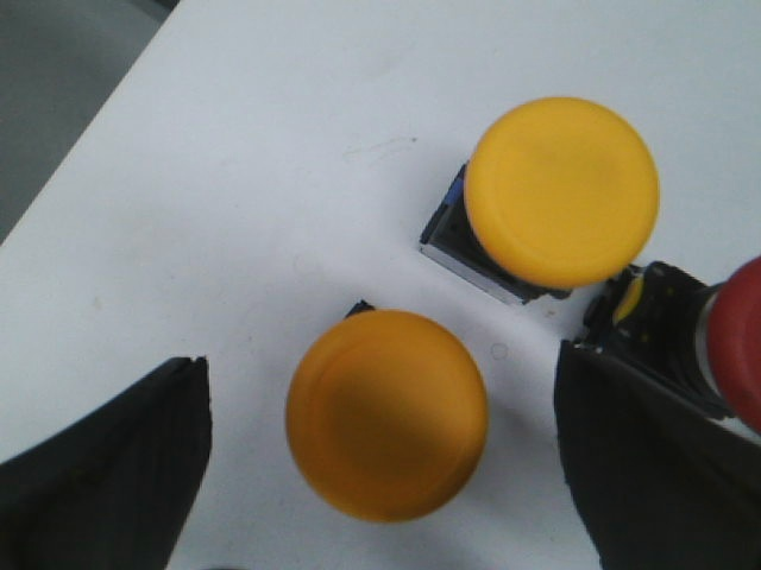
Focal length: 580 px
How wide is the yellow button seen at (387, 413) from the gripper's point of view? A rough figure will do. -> 38 mm
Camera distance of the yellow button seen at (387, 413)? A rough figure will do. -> 108 mm
